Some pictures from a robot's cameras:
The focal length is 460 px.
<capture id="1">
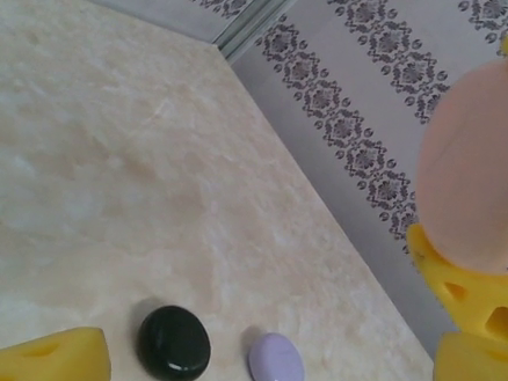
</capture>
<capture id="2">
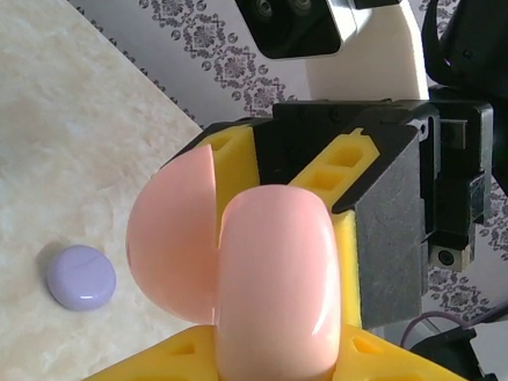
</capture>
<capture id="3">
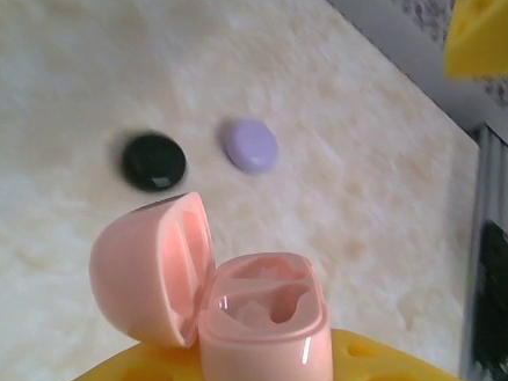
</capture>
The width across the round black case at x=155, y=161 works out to 4.7 cm.
